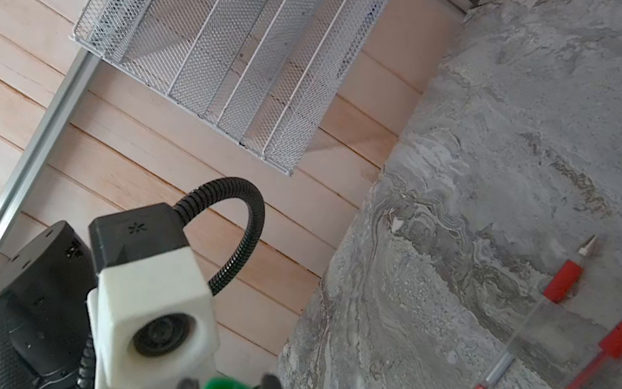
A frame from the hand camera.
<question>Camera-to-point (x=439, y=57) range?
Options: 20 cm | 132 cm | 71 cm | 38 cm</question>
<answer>71 cm</answer>
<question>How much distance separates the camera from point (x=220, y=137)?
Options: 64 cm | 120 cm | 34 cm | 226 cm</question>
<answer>64 cm</answer>
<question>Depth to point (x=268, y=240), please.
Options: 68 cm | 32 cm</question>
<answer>68 cm</answer>
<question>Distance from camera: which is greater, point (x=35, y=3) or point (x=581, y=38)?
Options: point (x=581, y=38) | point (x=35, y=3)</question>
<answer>point (x=35, y=3)</answer>
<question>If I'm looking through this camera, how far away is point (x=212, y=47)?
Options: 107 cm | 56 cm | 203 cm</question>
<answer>56 cm</answer>
